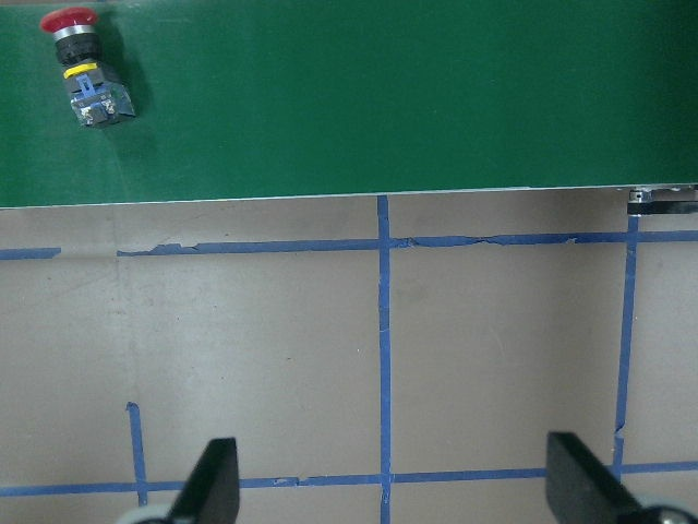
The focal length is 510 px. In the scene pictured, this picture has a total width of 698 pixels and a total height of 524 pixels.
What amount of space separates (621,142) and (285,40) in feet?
0.887

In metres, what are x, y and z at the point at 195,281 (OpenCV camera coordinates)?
(-0.147, 0.018, 0.479)

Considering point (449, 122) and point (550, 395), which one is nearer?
point (449, 122)

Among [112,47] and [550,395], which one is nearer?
[112,47]

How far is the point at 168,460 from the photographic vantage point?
0.506 meters

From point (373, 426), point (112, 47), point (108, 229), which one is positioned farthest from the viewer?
point (373, 426)

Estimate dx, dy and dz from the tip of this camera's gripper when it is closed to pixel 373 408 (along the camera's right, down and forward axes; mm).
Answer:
(10, 88, 343)

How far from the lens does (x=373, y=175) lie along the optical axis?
39.3cm

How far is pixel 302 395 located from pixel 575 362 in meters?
0.271

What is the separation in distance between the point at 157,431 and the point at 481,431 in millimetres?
322

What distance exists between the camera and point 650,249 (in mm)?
486

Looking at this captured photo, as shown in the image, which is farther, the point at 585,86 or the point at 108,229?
the point at 108,229

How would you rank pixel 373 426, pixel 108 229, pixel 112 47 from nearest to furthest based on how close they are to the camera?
pixel 112 47
pixel 108 229
pixel 373 426

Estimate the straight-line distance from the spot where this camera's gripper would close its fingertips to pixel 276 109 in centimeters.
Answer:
29.2

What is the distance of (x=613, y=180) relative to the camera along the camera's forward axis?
0.400 meters

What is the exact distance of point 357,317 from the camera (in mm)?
488

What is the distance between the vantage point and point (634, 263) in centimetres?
48.8

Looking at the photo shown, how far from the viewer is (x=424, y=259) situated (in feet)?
1.579

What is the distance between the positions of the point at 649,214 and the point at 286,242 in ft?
1.052

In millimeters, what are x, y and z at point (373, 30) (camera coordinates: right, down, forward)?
(17, -174, 380)

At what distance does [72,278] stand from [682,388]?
0.606 meters

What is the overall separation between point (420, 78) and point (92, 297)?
0.356 m

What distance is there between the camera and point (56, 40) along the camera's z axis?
1.182ft

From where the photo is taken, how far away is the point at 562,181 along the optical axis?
1.307 feet

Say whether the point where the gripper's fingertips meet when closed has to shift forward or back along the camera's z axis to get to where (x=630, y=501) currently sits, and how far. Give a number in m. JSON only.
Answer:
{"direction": "back", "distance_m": 0.049}

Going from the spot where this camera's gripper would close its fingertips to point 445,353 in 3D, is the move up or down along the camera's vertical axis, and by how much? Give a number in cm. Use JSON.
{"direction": "down", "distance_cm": 3.1}

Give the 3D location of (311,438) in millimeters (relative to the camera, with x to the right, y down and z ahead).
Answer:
(-40, 176, 506)
